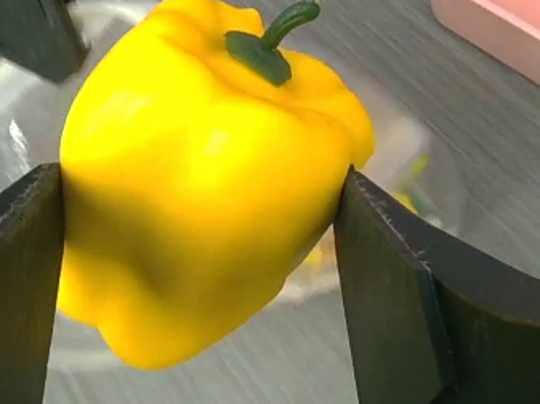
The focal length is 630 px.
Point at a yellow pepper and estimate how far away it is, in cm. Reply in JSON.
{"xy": [210, 141], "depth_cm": 12.4}
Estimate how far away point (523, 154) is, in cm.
38.2
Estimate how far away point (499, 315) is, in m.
0.064
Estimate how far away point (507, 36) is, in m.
0.353
